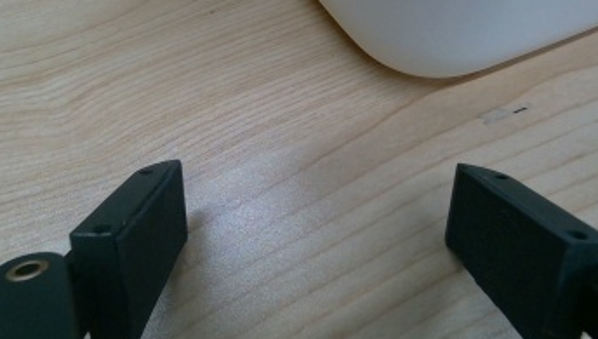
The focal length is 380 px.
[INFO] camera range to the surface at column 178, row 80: 128 mm
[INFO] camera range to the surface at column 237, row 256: 102 mm
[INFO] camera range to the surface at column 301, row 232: 106 mm
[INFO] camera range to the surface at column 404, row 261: 104 mm
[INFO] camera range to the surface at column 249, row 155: 116 mm
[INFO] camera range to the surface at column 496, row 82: 137 mm
